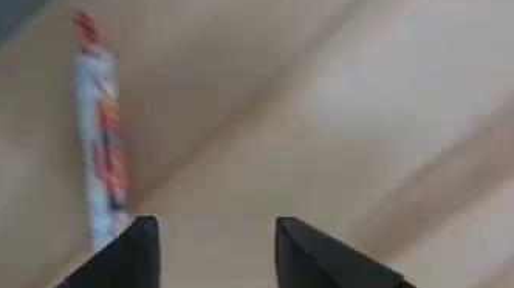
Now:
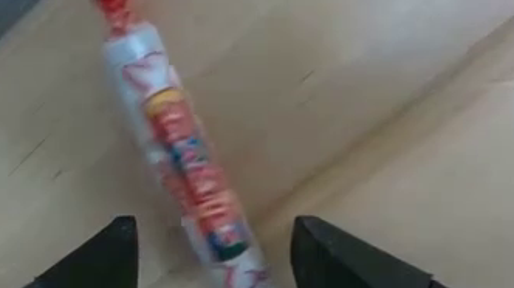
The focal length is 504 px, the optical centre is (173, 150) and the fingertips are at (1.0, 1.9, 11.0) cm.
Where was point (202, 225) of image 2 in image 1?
[107, 185]
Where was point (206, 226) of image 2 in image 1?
[110, 187]
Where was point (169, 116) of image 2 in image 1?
[109, 115]
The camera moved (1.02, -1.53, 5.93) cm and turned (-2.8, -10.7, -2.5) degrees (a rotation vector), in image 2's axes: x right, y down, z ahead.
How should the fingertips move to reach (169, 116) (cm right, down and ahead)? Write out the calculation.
In image 1: (109, 115)
Lens distortion: small
Without the rotation = (109, 115) rotated by (2.8, 10.7, 2.5) degrees = (206, 90)
Parallax in x = 206 - 169 = 37 px
Pixels from centre = 206 - 173 = 33 px
Depth = (focal length * move right - pixels from centre * move ahead) / parallax = (504 * 1.02 - 33 * 5.93) / 37 = (514.08 - 195.69) / 37 = 318.39 / 37 = 8.6 cm
Right of the camera = (x - centre x) * depth / focal length = (169 - 173) * 8.6 / 504 = -0.1 cm
Down from the camera = (y - centre y) * depth / focal length = (116 - 150) * 8.6 / 504 = -0.6 cm
From the fingertips = (right, down, depth) - fingertips = (-0.1, -0.6, 8.6) - (1.0, 1.9, 11.0) = (-1.1, -2.5, -2.4) cm
If I closed now, would that point be between the fingertips? no
